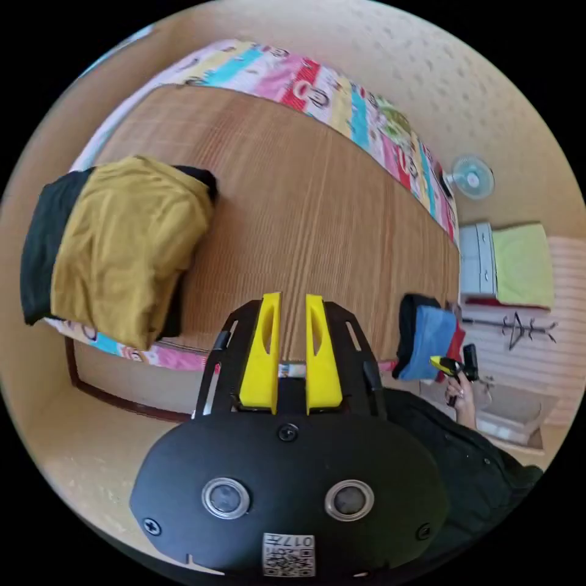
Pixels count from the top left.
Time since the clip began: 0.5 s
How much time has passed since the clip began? 0.5 s have passed since the clip began.
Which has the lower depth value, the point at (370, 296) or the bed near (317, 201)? the bed near (317, 201)
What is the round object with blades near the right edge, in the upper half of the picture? It is an electric fan.
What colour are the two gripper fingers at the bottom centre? Bright yellow
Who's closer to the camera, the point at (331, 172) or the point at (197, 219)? the point at (197, 219)
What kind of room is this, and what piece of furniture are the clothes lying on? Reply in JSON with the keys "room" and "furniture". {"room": "bedroom", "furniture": "bed"}
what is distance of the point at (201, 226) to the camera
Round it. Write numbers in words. ten inches
